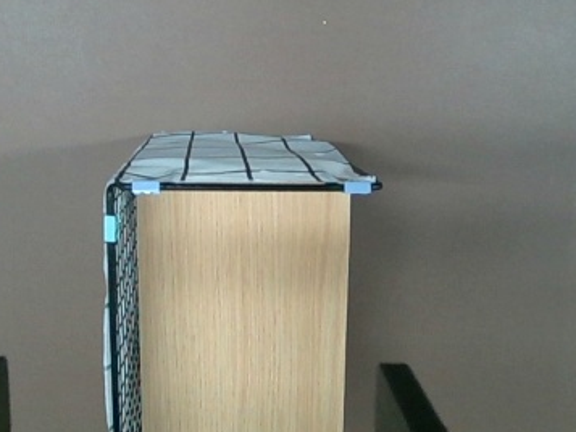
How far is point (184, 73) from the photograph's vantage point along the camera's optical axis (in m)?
0.528

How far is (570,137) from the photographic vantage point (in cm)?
57.8

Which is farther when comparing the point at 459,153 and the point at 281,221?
the point at 459,153

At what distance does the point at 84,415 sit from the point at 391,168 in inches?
14.32

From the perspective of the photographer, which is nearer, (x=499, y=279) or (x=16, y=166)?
(x=16, y=166)

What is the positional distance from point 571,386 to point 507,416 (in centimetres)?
6.7

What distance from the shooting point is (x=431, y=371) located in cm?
63.4

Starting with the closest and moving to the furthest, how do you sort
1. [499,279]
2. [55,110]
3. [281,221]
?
[281,221] < [55,110] < [499,279]

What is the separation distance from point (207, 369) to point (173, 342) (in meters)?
0.029

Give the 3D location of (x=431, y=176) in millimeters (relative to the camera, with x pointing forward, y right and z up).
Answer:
(573, 127, 37)

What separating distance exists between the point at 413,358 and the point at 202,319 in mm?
292

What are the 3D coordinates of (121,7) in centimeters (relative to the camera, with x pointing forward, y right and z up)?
(50.9, -14.1, 17.8)

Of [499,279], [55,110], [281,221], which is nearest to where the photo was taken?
[281,221]

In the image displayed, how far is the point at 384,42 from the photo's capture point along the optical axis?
542 mm

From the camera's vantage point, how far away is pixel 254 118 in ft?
1.834

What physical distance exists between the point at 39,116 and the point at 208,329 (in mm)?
251

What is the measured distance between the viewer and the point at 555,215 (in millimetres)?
592

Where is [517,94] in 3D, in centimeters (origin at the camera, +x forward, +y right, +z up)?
(56.3, 20.1, 10.8)

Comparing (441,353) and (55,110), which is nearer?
(55,110)

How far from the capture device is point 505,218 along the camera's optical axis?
0.588m

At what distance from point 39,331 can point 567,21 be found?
21.41 inches

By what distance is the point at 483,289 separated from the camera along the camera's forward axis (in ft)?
1.969

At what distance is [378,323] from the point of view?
1.958 ft
